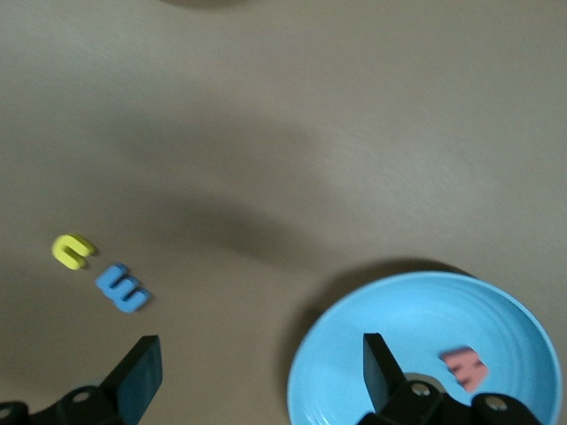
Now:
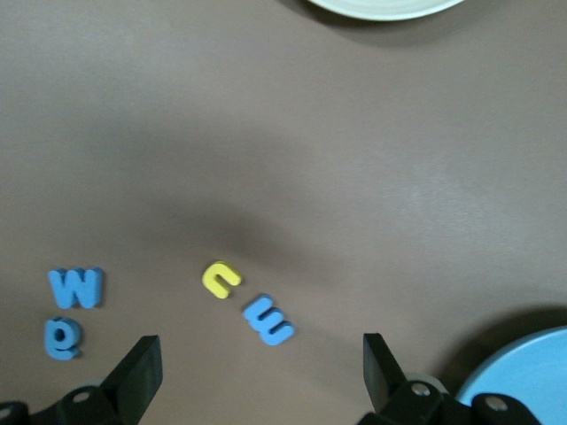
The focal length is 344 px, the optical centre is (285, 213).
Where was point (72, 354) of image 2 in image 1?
out of view
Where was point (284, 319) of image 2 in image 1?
[139, 286]
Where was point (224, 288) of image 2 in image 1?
[75, 259]
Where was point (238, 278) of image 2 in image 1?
[88, 249]
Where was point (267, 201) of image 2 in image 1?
[108, 172]
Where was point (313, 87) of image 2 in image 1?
[138, 55]
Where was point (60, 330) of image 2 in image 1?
out of view
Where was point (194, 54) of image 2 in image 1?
[16, 26]
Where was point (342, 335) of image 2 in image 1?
[195, 299]
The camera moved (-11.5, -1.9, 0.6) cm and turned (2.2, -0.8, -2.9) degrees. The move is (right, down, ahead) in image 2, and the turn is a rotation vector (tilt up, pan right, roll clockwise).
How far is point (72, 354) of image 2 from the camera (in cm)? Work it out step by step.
Match in image 1: out of view, so can't triangulate
Estimated depth ≈ 27.3 cm
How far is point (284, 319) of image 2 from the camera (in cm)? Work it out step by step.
Match in image 1: (139, 286)
Lens distortion: small
Without the rotation = (139, 286) rotated by (-2.2, 0.8, 2.9) degrees = (140, 292)
Shift in x = 140 - 284 = -144 px
Pixels from centre = 140 - 285 = -145 px
Depth = (focal length × move right - pixels from centre × move ahead) / shift = (344 × (-11.5) - (-145) × 0.6) / (-144) = (-3956 - (-87)) / (-144) = -3869 / (-144) = 26.9 cm
